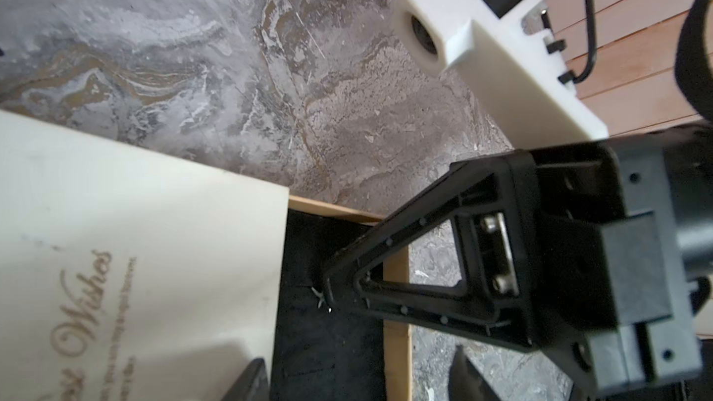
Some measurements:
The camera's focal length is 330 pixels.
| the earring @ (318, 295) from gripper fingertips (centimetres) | 4.2 |
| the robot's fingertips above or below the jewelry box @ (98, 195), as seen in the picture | below |
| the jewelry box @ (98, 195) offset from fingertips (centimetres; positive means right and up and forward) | -6.3, 4.9, 0.8 |
